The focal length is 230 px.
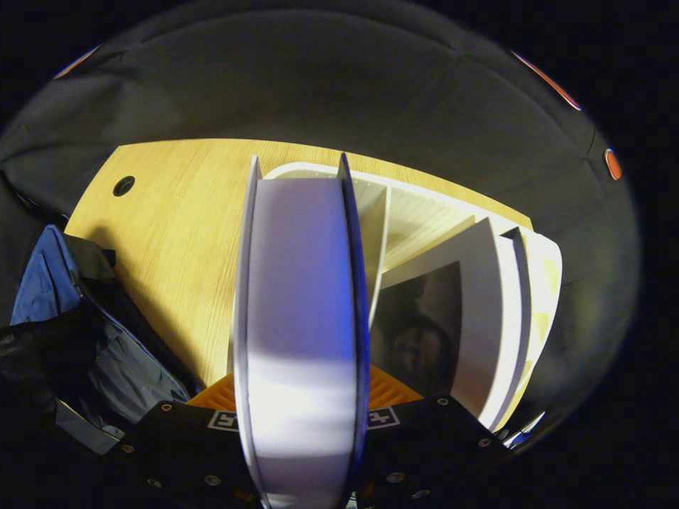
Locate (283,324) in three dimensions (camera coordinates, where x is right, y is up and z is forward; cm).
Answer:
(-1.9, -2.7, 7.2)

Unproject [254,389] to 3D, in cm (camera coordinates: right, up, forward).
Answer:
(-2.7, -5.4, 6.1)

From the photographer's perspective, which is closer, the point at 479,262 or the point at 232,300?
the point at 479,262

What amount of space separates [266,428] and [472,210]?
0.207m

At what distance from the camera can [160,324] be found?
224 millimetres

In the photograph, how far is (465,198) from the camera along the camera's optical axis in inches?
16.82

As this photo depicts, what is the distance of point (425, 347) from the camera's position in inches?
4.87

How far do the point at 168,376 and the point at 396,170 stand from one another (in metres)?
0.513

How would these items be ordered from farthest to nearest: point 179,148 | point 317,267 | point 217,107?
1. point 179,148
2. point 217,107
3. point 317,267

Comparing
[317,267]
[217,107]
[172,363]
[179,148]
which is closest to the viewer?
[317,267]

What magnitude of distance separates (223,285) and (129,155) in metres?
0.428

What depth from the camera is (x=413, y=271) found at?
0.158m

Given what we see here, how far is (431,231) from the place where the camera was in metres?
0.207

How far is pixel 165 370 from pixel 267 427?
0.199 meters

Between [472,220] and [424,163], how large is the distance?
0.270 m

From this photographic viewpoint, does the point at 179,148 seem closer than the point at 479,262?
No

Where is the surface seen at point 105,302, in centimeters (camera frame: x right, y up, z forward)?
(-26.7, -6.5, 15.0)

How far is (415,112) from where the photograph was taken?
9.23 inches

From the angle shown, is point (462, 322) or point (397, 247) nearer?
point (462, 322)

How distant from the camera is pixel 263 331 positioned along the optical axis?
0.070 m

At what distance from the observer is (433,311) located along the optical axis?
0.410 feet

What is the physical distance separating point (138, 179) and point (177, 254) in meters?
0.222

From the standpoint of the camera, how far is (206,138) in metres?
0.333
